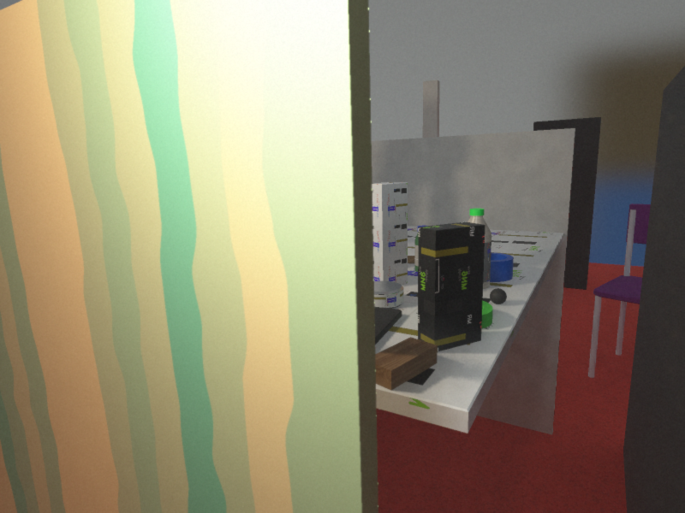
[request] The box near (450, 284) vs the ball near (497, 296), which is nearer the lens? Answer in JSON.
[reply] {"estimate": "box"}
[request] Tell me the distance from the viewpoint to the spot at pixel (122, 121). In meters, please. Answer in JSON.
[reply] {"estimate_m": 0.276}
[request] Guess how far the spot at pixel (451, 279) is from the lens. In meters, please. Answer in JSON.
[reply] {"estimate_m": 0.623}
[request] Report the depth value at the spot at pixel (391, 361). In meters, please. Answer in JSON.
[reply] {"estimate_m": 0.552}
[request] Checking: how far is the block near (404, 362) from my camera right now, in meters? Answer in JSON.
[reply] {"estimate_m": 0.549}
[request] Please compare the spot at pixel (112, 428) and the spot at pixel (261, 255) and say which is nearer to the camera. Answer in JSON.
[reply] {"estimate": "spot at pixel (261, 255)"}
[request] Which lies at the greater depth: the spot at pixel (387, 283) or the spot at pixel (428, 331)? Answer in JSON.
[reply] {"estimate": "spot at pixel (387, 283)"}
